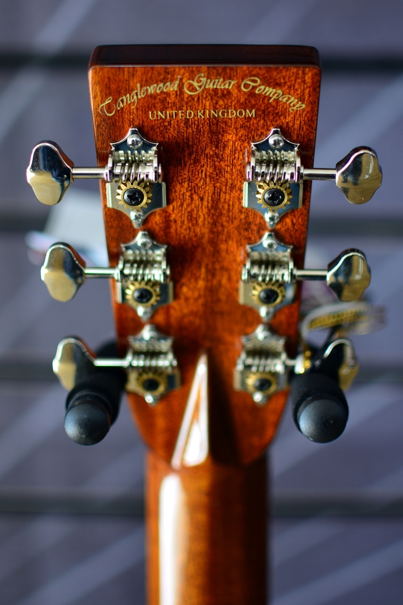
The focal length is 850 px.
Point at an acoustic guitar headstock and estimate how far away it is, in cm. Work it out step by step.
Pixel: (208, 242)
Edges: (196, 48), (223, 460)
Span in the image = sqrt((223 - 196)**2 + (460 - 48)**2) = 413 px
Physical span ~ 14.3 cm
Distance from the camera = focal length * physical span / span in the image = 850 * 14.3 / 413 = 29.4 cm
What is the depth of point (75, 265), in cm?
29.5
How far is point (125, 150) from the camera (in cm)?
27.6
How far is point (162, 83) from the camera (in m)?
0.270
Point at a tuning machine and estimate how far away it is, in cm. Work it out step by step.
Pixel: (290, 176)
Edges: (246, 179), (380, 173)
Span in the image = sqrt((380 - 246)**2 + (179 - 173)**2) = 134 px
Physical span ~ 4.4 cm
Distance from the camera = focal length * physical span / span in the image = 850 * 4.4 / 134 = 27.9 cm
